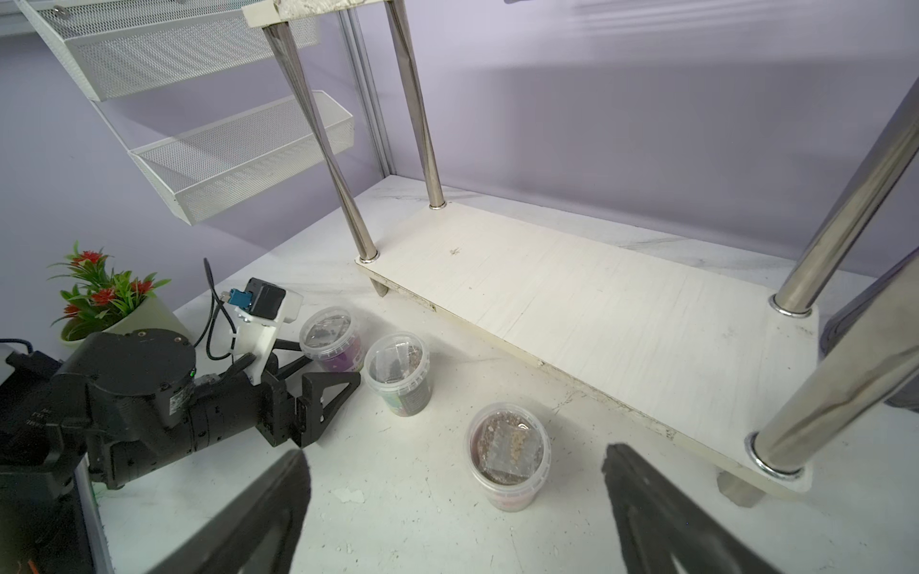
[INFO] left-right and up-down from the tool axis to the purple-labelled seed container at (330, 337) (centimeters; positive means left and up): (15.2, -14.4)
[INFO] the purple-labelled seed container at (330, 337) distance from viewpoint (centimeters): 38.9
